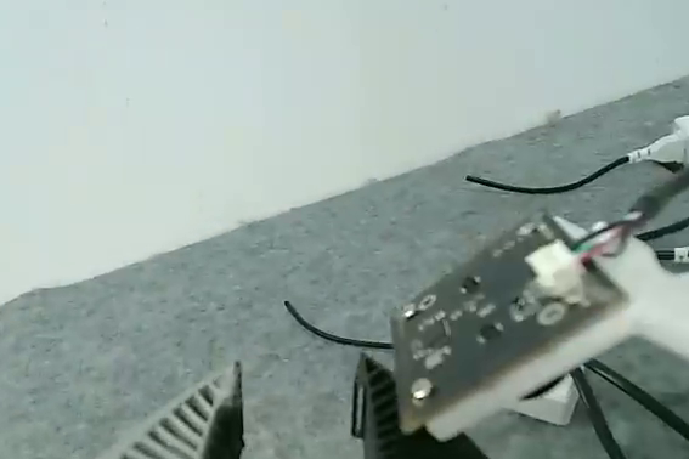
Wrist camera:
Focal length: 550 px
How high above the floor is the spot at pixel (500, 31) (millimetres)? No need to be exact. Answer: The spot at pixel (500, 31) is 97 mm above the floor.
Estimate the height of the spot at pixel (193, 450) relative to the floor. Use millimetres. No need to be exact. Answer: Measured up from the floor, the spot at pixel (193, 450) is at 151 mm.
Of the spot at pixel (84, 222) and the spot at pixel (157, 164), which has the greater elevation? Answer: The one that's higher is the spot at pixel (157, 164).
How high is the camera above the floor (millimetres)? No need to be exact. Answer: The camera is 226 mm above the floor.
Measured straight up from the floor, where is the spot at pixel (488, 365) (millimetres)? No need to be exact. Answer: Measured up from the floor, the spot at pixel (488, 365) is at 149 mm.
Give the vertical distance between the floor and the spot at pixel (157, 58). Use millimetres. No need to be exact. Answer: Relative to the floor, the height of the spot at pixel (157, 58) is 149 mm.
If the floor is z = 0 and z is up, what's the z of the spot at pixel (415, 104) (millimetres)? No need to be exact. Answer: Relative to the floor, the height of the spot at pixel (415, 104) is 58 mm.
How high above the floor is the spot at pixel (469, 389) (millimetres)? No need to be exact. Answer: Relative to the floor, the height of the spot at pixel (469, 389) is 147 mm.
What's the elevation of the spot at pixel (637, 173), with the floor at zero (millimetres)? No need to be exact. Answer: Relative to the floor, the height of the spot at pixel (637, 173) is 0 mm.
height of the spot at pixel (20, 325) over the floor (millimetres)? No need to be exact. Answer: Relative to the floor, the height of the spot at pixel (20, 325) is 0 mm.
